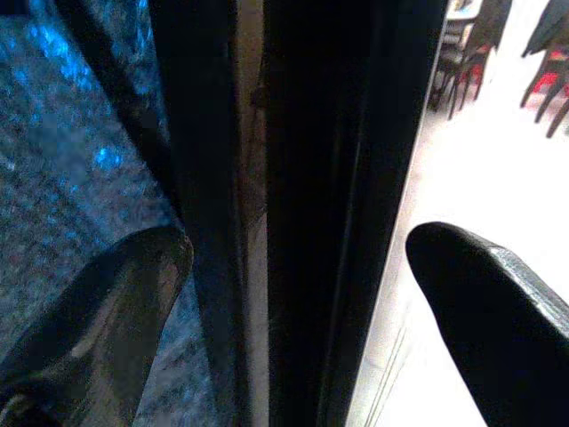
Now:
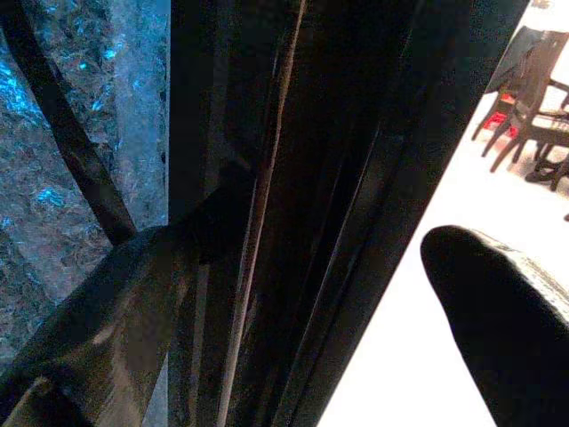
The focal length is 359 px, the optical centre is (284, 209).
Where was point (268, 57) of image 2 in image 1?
moved
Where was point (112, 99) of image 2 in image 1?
moved
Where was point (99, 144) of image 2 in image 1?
moved
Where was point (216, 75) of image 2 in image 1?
moved
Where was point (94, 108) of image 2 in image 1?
moved
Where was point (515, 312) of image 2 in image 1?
on the gripper
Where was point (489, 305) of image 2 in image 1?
on the gripper
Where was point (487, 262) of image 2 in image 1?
on the gripper
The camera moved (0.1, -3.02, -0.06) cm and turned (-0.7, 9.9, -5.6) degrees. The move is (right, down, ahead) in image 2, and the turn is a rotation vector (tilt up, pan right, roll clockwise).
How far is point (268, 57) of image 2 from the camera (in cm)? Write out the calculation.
Same point in image 1: it moved, so can't triangulate
Depth ≈ 7.8 cm
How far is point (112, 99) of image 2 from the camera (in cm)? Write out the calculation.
Same point in image 1: it moved, so can't triangulate
Depth ≈ 9.3 cm
